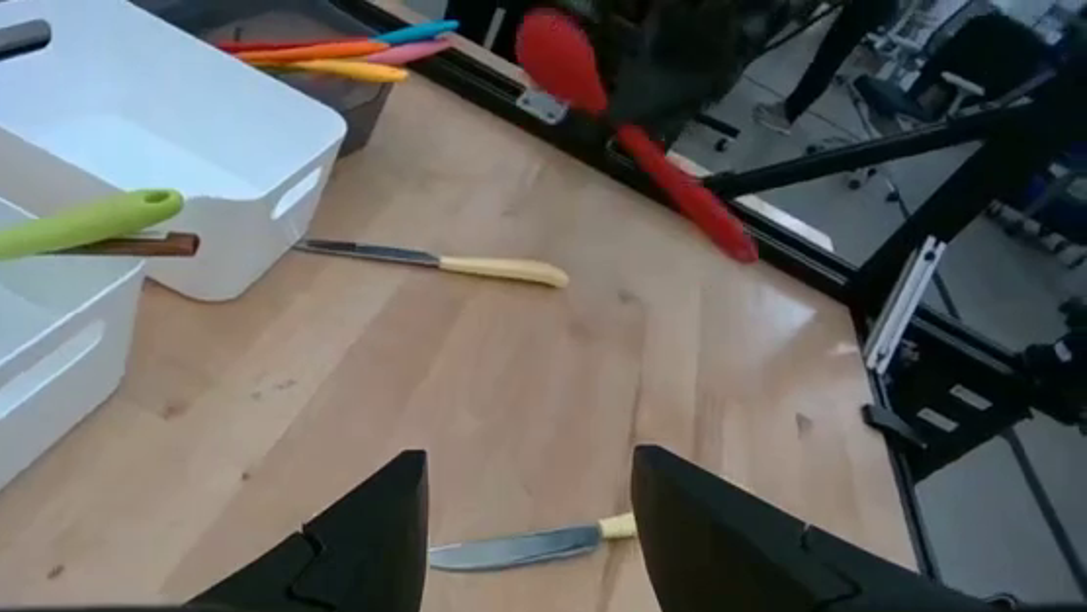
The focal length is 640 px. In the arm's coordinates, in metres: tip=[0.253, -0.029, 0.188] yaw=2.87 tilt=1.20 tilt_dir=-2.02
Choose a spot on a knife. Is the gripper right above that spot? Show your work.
Knife: at (519, 548)
Where the gripper would land: below the image
Gap right in the image ≈ 0.097 m
Gap up in the image ≈ 0.103 m
Image right, in the arm's axes = (cos(yaw), sin(yaw)) = (cos(2.87), sin(2.87)) = (-0.963, 0.268)
Image up, in the arm's axes = (-sin(yaw), cos(yaw)) = (-0.268, -0.963)
Move = gap right × image right + gap up × image up = 0.097 × (-0.963, 0.268) + 0.103 × (-0.268, -0.963) = (-0.121, -0.073) m
Target = tip + move = (0.253, -0.029) + (-0.121, -0.073) = (0.132, -0.102) m
Distance to move = √((-0.121)² + (-0.073)²) = 0.141 m
Lined up (within 0.02 m)? 0.141 ≥ 0.02, so no
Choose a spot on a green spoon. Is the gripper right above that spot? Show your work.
Green spoon: at (4, 247)
Where the gripper would land: below the image
Gap right in the image ≈ -0.160 m
Gap up in the image ≈ 0.149 m
Image right, in the arm's axes = (cos(yaw), sin(yaw)) = (cos(2.87), sin(2.87)) = (-0.963, 0.268)
Image up, in the arm's axes = (-sin(yaw), cos(yaw)) = (-0.268, -0.963)
Move = gap right × image right + gap up × image up = -0.160 × (-0.963, 0.268) + 0.149 × (-0.268, -0.963) = (0.114, -0.186) m
Target = tip + move = (0.253, -0.029) + (0.114, -0.186) = (0.367, -0.215) m
Distance to move = √(0.114² + (-0.186)²) = 0.218 m
Lined up (within 0.02 m)? 0.218 ≥ 0.02, so no
